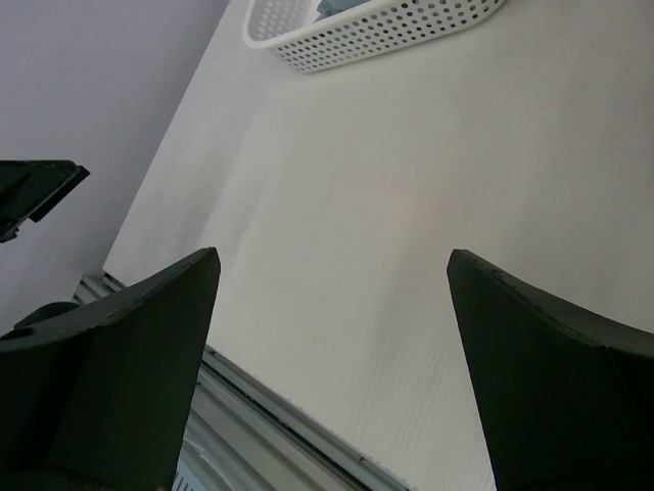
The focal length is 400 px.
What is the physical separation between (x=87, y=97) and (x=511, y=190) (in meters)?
0.737

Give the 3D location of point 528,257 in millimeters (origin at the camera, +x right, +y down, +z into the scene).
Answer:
(158, 0, 316)

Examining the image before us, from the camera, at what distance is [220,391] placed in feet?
1.490

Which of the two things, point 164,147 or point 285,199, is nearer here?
point 285,199

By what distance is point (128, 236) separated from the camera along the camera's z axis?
755mm

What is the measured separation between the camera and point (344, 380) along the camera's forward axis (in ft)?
1.210

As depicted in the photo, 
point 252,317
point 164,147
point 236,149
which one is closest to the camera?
point 252,317

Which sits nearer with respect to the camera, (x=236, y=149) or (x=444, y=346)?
(x=444, y=346)

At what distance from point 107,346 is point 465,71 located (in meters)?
0.428

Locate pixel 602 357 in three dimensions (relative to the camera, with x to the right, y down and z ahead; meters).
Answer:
(0.048, 0.017, 0.070)

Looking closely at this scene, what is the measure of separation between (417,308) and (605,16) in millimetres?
303

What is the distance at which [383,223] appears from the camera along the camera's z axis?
0.415 metres

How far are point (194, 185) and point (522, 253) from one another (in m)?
0.539

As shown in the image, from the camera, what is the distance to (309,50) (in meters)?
0.495

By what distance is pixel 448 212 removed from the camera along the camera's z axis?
37.4 centimetres

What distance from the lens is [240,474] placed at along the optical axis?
392 mm

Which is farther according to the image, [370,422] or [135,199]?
[135,199]

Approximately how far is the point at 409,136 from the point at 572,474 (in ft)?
1.272

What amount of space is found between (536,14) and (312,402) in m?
0.433

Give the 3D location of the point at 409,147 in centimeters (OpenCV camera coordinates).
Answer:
(8.5, -11.6, 42.2)

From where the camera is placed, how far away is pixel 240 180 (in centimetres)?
59.5

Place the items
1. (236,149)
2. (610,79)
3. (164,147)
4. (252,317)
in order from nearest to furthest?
(610,79)
(252,317)
(236,149)
(164,147)

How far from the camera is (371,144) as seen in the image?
455 mm
